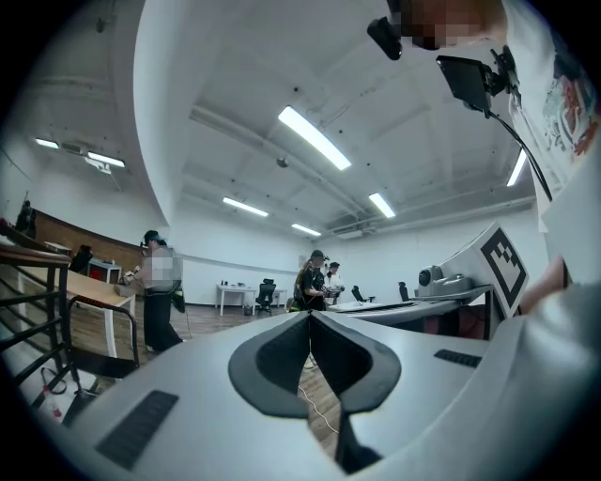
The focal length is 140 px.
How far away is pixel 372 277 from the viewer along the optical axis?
14.517ft

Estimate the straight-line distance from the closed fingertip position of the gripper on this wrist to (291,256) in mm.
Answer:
5910

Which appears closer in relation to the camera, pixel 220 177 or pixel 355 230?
pixel 220 177

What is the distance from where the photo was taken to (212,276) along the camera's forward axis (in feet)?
12.972

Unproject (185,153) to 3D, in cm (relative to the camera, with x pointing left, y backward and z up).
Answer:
(257.9, -223.4, 187.2)

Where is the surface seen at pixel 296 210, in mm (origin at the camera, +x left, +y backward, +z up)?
(299, -4698, 989)

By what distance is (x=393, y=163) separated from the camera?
8.829ft

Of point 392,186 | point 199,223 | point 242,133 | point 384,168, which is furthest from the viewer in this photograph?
point 199,223

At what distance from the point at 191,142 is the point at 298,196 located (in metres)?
2.971

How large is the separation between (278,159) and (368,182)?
8.133ft

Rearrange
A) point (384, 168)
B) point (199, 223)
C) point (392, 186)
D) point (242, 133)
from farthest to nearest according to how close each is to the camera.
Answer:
point (199, 223) → point (392, 186) → point (384, 168) → point (242, 133)

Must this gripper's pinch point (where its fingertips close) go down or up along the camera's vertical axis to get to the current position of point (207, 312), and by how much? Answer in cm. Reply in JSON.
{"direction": "down", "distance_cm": 189.9}

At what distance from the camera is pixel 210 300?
378.8cm

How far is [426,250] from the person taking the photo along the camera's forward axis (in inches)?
133.51

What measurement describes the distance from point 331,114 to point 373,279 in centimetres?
459.9

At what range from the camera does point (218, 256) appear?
13.507 ft

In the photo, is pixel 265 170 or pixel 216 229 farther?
pixel 216 229

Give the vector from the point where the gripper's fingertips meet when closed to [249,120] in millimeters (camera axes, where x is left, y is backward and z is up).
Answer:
(970, -1816, 2117)

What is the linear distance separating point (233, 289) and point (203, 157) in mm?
3394

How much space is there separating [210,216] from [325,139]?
419.2 cm

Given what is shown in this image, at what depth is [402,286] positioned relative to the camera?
3575mm

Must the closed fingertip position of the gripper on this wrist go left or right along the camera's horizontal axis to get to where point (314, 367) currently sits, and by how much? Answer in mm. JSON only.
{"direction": "right", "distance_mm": 108}

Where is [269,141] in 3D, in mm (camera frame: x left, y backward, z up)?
(648, -2207, 1777)

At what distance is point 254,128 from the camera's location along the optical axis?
207.1 cm

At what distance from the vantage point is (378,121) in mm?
1882

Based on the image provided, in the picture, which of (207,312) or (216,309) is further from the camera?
(216,309)

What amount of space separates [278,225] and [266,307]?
297.0cm
